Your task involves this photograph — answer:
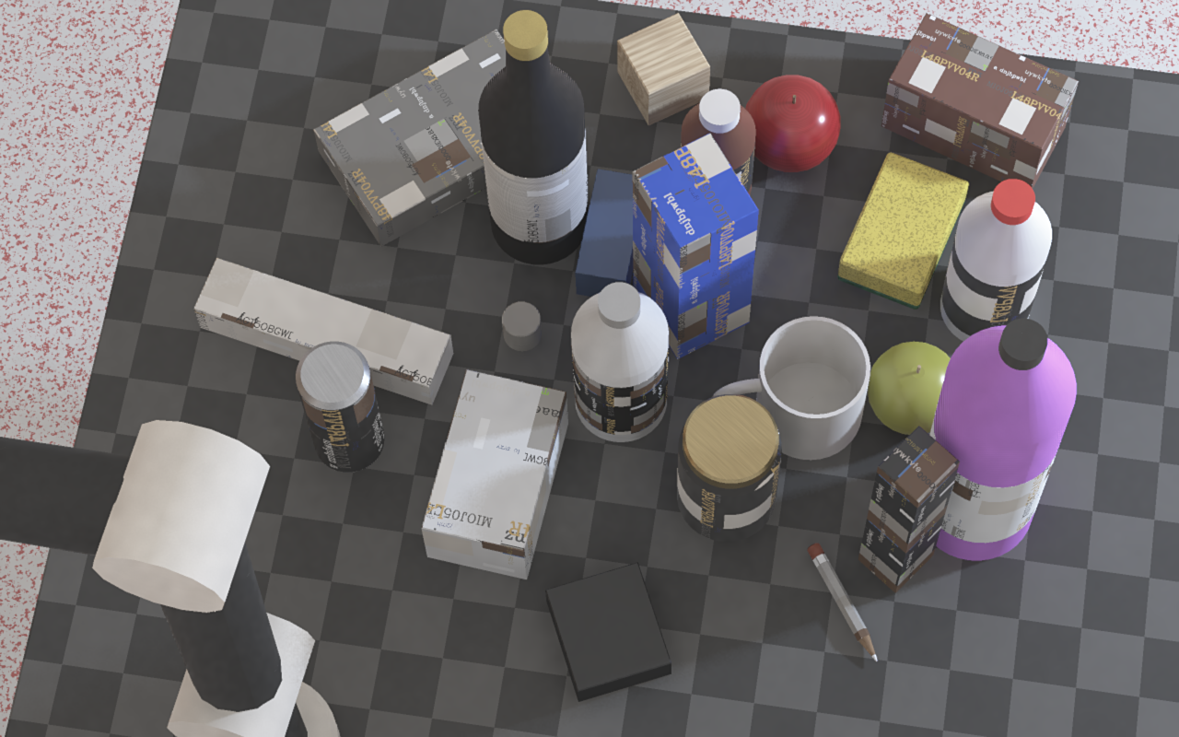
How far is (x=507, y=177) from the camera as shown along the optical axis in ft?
6.931

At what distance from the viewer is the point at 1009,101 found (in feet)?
7.224

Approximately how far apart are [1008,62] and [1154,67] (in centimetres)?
97.9

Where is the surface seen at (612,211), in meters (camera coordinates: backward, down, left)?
(-2.214, -0.119, -0.017)

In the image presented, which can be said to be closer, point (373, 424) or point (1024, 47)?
point (373, 424)

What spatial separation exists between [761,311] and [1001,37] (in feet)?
3.410

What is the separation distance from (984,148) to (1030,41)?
0.964 m

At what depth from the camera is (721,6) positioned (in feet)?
10.441

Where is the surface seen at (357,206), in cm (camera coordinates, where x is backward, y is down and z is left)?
(-225.0, -12.5, 17.9)

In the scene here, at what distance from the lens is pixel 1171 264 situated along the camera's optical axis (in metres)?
2.234

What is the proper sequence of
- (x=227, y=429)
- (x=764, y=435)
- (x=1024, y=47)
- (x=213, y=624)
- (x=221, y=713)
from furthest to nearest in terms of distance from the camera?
(x=1024, y=47) → (x=227, y=429) → (x=764, y=435) → (x=221, y=713) → (x=213, y=624)

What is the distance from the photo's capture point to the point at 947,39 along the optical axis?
2223 mm

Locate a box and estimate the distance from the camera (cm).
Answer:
(608, 632), 209.8 cm

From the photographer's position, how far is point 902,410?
2.135m

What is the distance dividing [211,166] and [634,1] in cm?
100.1

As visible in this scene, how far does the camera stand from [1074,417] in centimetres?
218.6

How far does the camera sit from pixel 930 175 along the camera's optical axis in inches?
87.79

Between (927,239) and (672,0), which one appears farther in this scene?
(672,0)
